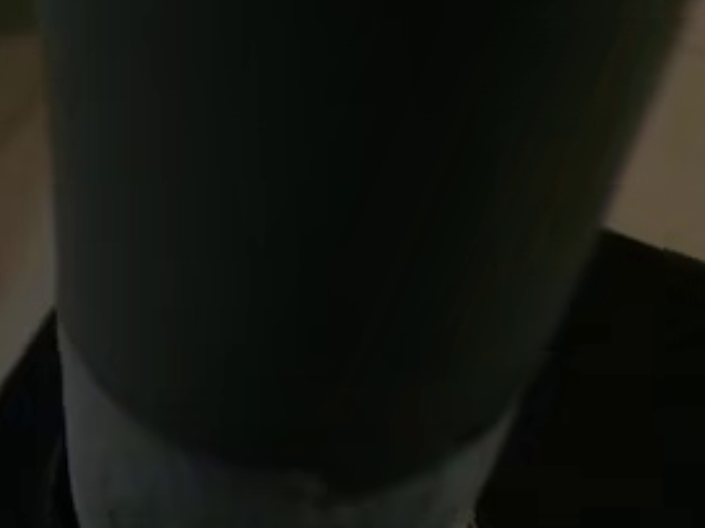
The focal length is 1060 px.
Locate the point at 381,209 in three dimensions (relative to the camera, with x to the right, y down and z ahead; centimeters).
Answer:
(0.1, -0.3, 6.0)

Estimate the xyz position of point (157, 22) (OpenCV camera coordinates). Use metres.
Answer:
(-0.010, -0.013, 0.055)

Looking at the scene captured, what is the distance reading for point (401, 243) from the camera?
6.2 centimetres

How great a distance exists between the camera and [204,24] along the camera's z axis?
5.5 centimetres

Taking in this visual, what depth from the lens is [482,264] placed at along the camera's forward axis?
0.213ft

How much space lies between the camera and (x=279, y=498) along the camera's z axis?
0.202 feet

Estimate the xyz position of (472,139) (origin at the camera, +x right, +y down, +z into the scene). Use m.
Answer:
(0.006, -0.007, 0.059)

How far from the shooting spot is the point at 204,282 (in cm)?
6.4

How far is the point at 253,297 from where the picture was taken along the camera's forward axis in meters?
0.064

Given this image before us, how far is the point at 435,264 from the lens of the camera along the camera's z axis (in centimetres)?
6.4

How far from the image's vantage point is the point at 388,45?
0.179 feet

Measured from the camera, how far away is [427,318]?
6.6 centimetres
